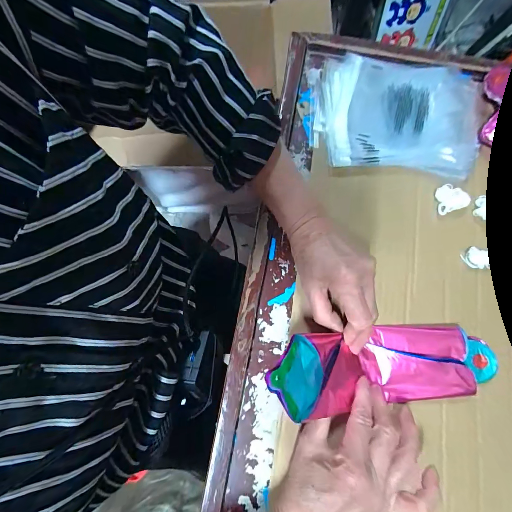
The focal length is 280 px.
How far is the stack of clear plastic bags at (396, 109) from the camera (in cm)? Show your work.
Edges: (315, 117), (477, 117)
True size ≈ 21.9 cm
Size in pixels = 477 − 315 = 162 px
Distance = focal length × true size ÷ size in pixels = 280 × 21.9 ÷ 162 = 37.9 cm
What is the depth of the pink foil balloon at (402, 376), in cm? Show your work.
Edges: (266, 385), (491, 349)
True size ≈ 24.0 cm
Size in pixels = √((491 − 266)² + (385 − 349)²) = 228 px
Distance = focal length × true size ÷ size in pixels = 280 × 24.0 ÷ 228 = 29.5 cm
